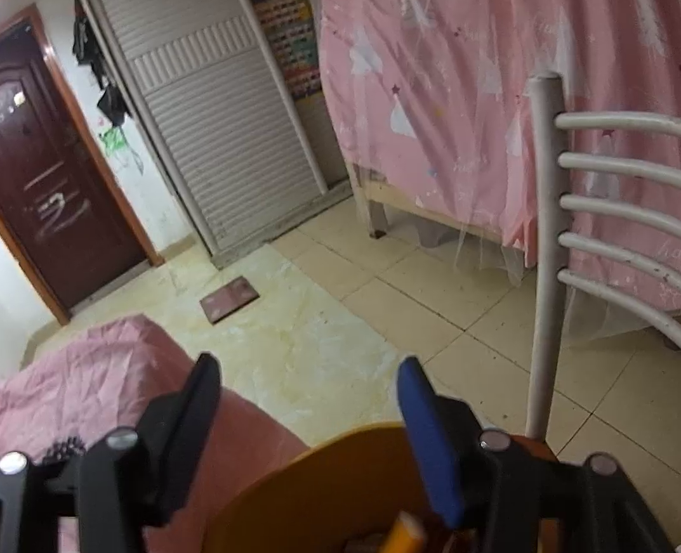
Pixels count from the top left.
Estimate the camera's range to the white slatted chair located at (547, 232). approximately 319 mm
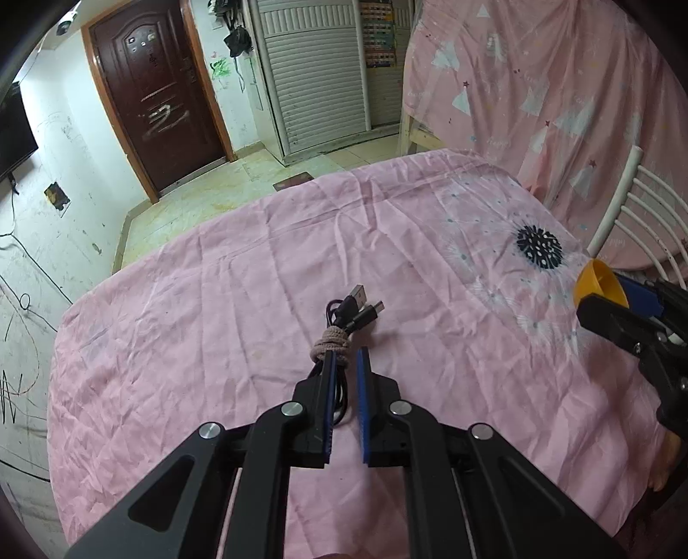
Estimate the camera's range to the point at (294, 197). approximately 225 mm
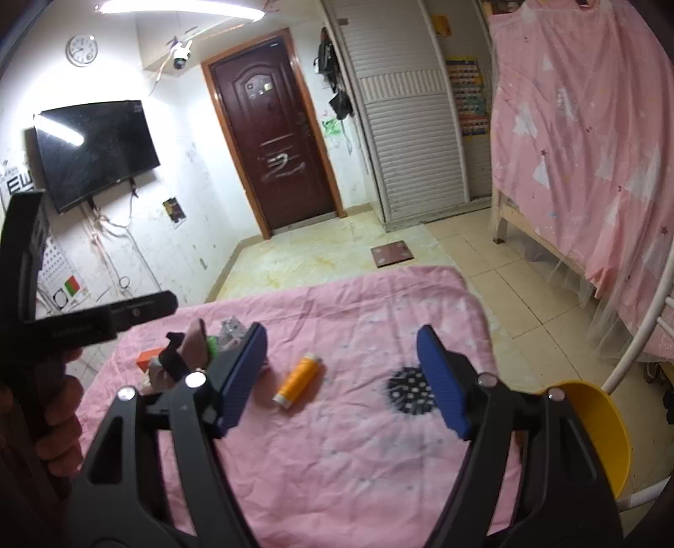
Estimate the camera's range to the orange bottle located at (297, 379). approximately 211 mm
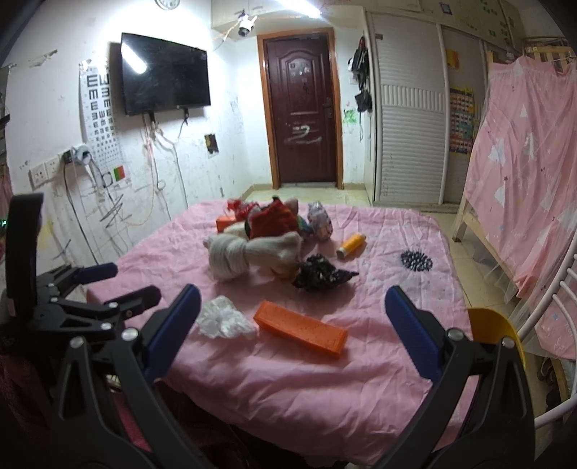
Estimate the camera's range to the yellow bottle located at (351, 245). approximately 324 mm
